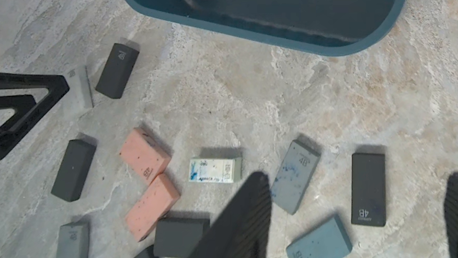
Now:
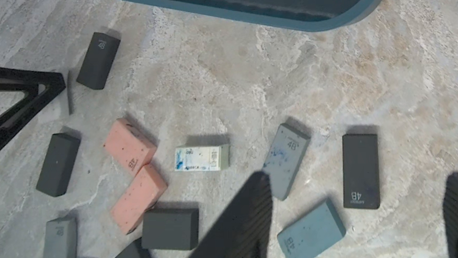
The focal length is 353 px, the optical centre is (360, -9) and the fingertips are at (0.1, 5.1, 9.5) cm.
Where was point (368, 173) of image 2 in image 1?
[375, 191]
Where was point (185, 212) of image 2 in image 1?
[197, 222]
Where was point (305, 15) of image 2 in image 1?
[320, 38]
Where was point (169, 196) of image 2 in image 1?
[181, 206]
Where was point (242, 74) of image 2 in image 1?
[256, 90]
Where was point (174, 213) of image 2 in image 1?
[186, 223]
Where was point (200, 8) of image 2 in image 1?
[220, 27]
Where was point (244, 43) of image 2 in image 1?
[259, 61]
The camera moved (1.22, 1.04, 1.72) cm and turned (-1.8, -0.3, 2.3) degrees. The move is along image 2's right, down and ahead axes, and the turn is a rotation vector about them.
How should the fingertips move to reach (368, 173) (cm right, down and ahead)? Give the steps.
Same point in image 1: (375, 191)
Lens distortion: small
With the camera's turn undone = (375, 191) rotated by (1.8, 0.3, -2.3) degrees = (384, 176)
Shift in x = 384 - 368 = 16 px
Pixels from centre = 384 - 360 = 24 px
Depth = (focal length × move right - pixels from centre × move ahead) / shift = (353 × 1.22 - 24 × 1.72) / 16 = (430.66 - 41.28) / 16 = 389.38 / 16 = 24.3 cm
Right of the camera ≈ 0.6 cm
Down from the camera ≈ 11.7 cm
From the fingertips = (right, down, depth) - fingertips = (0.6, 11.7, 24.3) - (0.1, 5.1, 9.5) = (0.5, 6.6, 14.8) cm
Between the fingers? no
